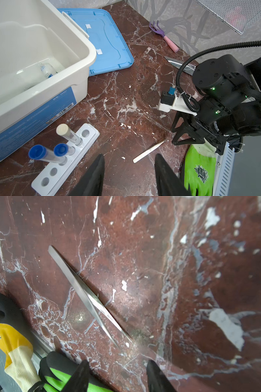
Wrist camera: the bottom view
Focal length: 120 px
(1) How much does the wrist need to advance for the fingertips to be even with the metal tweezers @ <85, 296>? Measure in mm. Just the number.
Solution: 55
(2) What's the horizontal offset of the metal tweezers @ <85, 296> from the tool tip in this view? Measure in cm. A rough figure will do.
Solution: left by 3
